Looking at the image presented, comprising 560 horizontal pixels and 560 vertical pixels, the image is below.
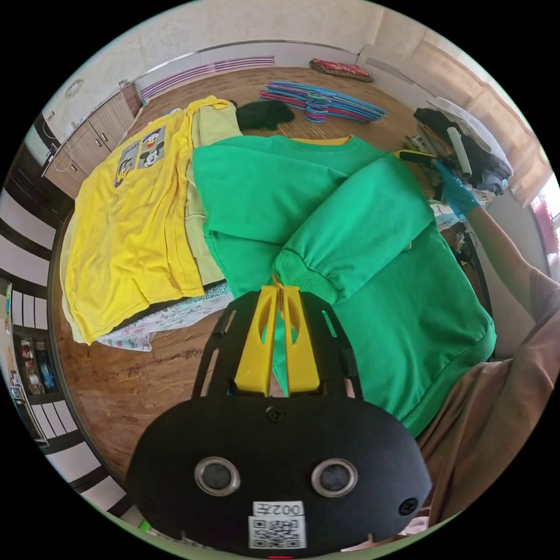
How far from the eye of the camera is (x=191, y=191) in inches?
9.63

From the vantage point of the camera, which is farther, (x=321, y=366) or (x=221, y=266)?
(x=221, y=266)

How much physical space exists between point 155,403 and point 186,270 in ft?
3.671

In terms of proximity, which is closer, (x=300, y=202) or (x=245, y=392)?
(x=245, y=392)

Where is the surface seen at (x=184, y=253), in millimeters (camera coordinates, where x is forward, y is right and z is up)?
(238, -160, 51)

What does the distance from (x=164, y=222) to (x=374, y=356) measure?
0.411 meters

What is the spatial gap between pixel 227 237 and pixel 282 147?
294mm

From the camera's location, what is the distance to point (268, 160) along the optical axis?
257 mm

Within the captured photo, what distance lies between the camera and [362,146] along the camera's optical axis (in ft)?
1.138

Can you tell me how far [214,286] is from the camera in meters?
0.279

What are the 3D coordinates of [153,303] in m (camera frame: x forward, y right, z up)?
(0.262, -0.253, -0.036)

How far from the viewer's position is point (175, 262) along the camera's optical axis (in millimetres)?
241

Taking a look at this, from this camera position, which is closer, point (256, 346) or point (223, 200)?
point (256, 346)

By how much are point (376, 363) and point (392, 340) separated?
4.9 cm

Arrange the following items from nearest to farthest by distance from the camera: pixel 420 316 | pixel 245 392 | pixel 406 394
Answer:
pixel 245 392
pixel 406 394
pixel 420 316

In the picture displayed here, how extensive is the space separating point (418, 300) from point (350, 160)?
372mm

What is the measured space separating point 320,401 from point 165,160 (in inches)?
19.39

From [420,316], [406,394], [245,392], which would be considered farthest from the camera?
[420,316]

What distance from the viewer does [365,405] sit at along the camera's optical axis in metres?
0.046

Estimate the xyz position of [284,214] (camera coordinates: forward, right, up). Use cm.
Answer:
(25.4, 0.5, 11.5)

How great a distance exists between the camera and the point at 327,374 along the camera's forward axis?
2.51 inches

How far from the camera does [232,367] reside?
0.217 feet

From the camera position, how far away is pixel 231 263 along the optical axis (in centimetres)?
22.4
